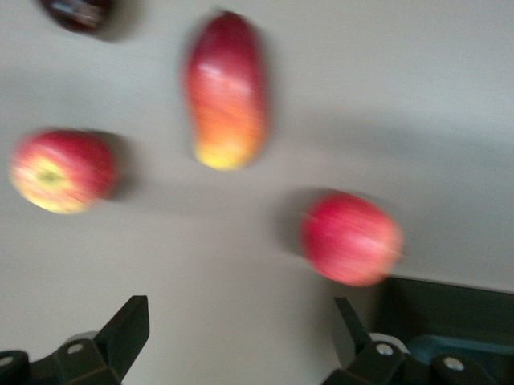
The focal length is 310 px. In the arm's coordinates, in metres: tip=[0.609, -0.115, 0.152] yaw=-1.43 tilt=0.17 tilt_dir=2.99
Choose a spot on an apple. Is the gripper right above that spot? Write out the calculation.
Apple: pixel (59, 172)
Spot straight below the gripper: (256, 218)
Error right in the picture: about -0.152 m
Error up in the picture: about 0.062 m
Picture right, in the arm's axes = (cos(yaw), sin(yaw)) = (cos(-1.43), sin(-1.43)) = (0.140, -0.990)
Picture up, in the arm's axes = (-sin(yaw), cos(yaw)) = (0.990, 0.140)
Move = error right * picture right + error up * picture up = -0.152 * (0.140, -0.990) + 0.062 * (0.990, 0.140) = (0.040, 0.159) m
Target = tip + move = (0.609, -0.115) + (0.040, 0.159) = (0.649, 0.044) m
Length of the move = sqrt(0.040^2 + 0.159^2) = 0.164 m
Lined up (within 0.02 m)? 0.164 >= 0.02, so no
